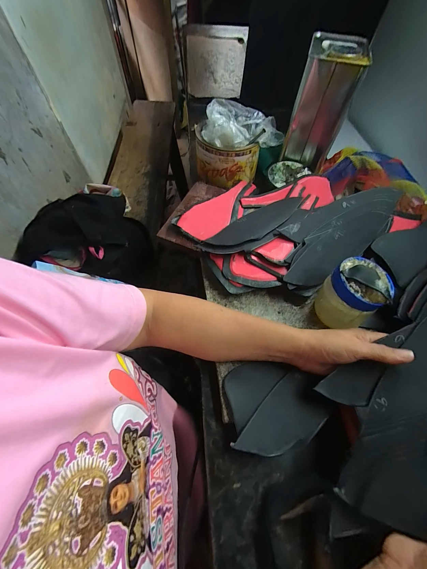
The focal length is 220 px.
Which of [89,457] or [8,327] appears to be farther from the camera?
[89,457]

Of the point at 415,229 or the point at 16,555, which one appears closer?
the point at 16,555

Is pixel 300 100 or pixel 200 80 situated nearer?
pixel 300 100

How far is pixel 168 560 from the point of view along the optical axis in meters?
0.25

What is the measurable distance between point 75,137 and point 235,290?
1.06m

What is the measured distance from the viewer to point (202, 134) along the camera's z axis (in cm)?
47.1

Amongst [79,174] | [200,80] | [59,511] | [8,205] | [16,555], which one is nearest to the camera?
[16,555]

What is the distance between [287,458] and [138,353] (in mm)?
270

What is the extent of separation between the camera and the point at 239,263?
0.38 metres

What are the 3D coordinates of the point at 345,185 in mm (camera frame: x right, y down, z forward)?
(287, -215, 485)

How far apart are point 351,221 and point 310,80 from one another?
281mm

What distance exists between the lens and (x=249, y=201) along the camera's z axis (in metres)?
0.46

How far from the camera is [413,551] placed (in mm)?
186

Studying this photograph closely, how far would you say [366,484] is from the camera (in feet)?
0.72

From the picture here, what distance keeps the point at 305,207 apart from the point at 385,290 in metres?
0.23

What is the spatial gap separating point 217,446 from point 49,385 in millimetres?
221

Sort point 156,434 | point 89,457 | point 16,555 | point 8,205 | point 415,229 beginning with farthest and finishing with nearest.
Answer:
point 8,205 → point 415,229 → point 156,434 → point 89,457 → point 16,555

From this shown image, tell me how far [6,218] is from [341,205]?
30.48 inches

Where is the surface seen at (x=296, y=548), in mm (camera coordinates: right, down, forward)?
(92, 291, 245)

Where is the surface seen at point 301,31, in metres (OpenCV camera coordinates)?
(0.243, -0.699, 0.614)

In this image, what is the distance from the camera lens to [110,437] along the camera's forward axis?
8.29 inches

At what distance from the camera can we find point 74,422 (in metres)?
0.19

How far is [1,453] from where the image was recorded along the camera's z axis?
14.0 cm
